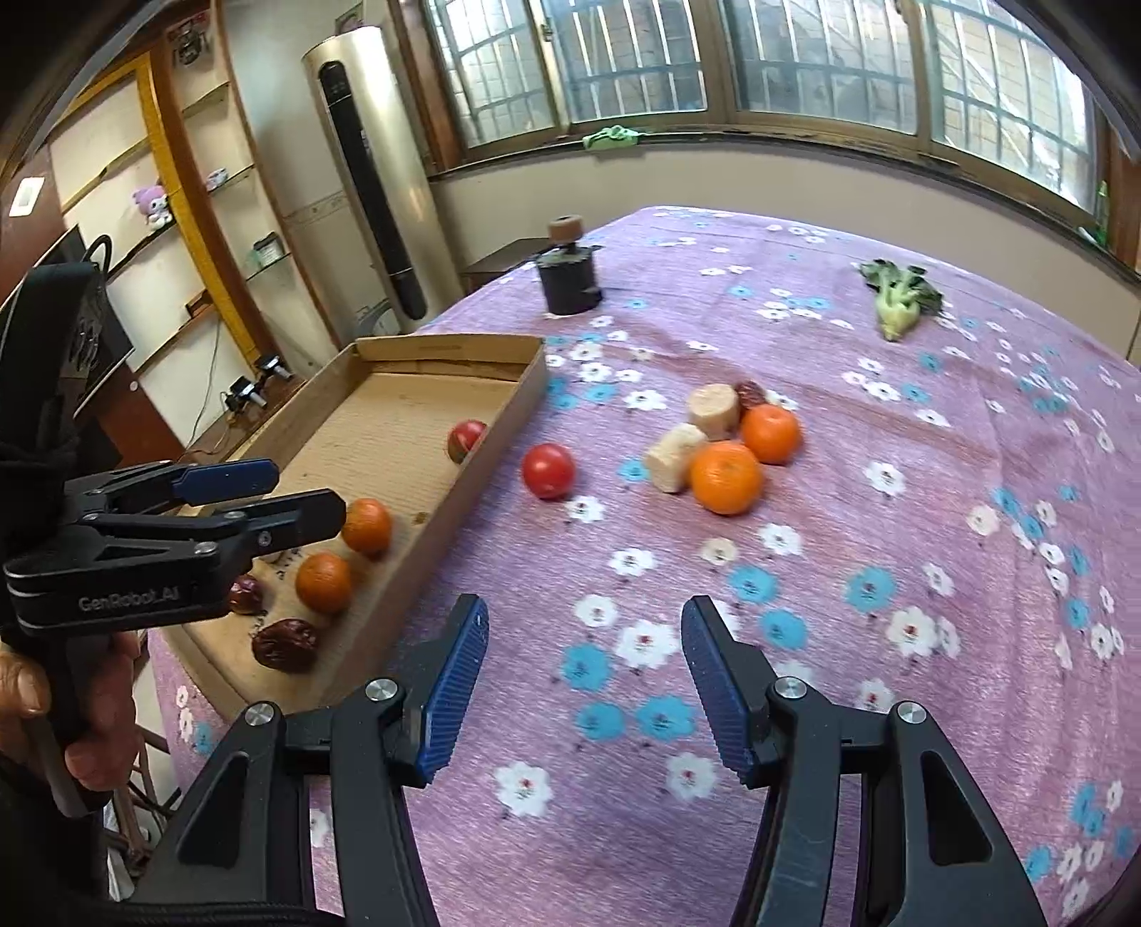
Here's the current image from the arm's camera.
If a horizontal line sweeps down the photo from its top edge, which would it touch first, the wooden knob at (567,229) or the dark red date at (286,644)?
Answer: the wooden knob
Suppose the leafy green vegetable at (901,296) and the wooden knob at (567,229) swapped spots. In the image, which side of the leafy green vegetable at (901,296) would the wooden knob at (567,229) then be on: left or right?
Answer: right
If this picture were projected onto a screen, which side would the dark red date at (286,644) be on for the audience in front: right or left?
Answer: left
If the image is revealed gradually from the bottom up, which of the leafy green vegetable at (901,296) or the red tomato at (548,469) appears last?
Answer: the leafy green vegetable
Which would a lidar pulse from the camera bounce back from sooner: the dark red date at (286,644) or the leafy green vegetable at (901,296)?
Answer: the dark red date
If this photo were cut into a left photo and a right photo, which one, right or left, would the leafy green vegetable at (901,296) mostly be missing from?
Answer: left
